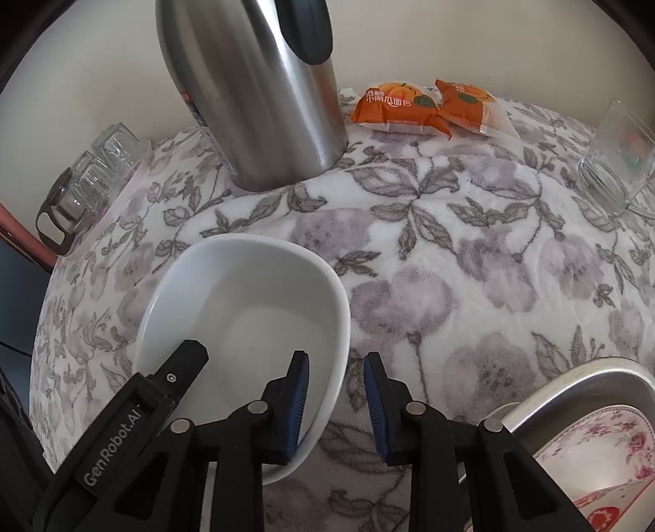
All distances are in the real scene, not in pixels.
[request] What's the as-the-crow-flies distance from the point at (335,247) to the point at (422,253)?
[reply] 0.059 m.
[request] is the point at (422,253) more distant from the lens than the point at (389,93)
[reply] No.
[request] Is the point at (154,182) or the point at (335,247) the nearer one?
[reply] The point at (335,247).
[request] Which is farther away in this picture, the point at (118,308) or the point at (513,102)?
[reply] The point at (513,102).
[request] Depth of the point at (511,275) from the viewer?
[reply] 0.146 m.
